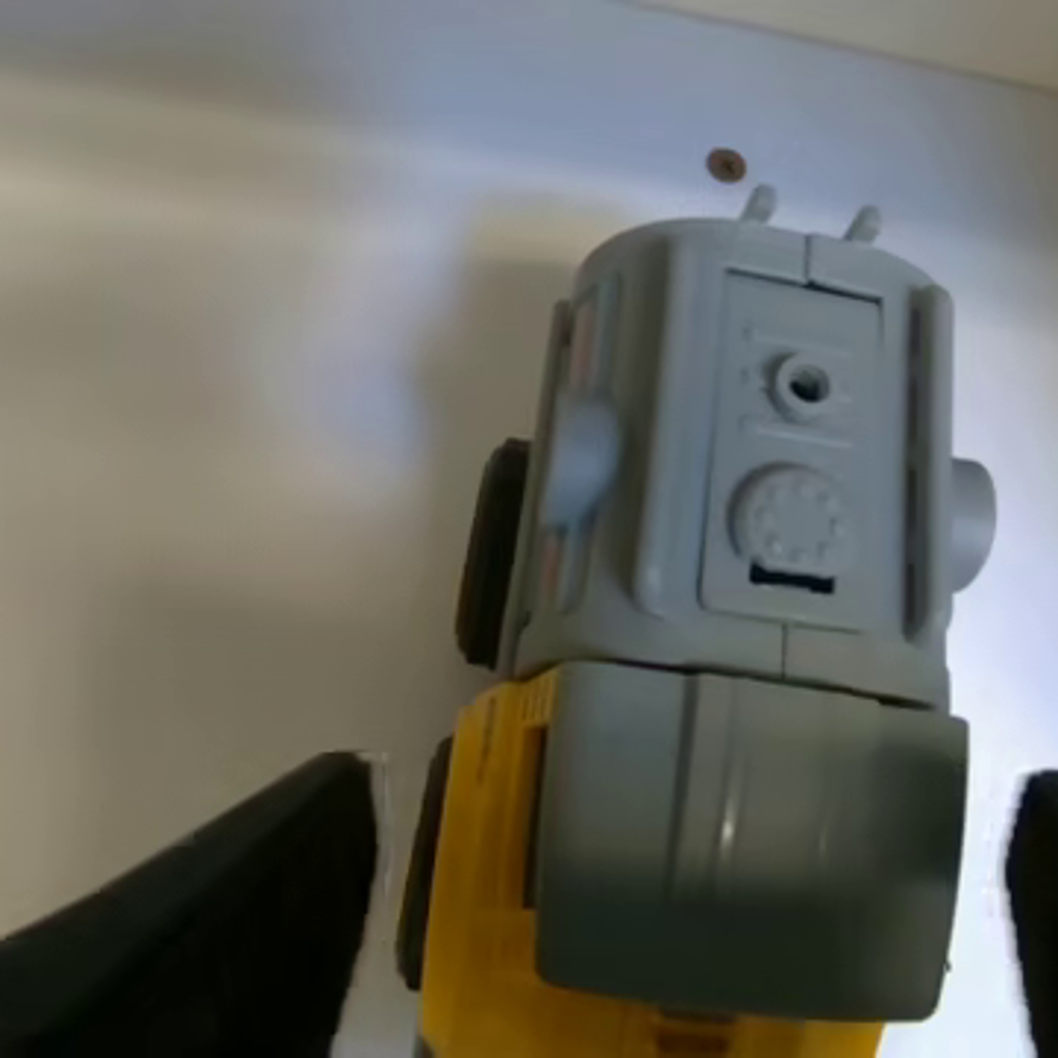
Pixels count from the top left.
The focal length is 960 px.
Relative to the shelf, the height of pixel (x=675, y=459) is 66 millimetres.
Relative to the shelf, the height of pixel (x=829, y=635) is 67 millimetres.
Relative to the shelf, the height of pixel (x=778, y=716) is 67 millimetres.
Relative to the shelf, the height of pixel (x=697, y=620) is 66 millimetres.
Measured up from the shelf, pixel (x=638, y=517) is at 65 millimetres.
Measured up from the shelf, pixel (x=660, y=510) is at 66 millimetres.
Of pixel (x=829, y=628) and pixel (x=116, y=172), pixel (x=116, y=172) is lower.
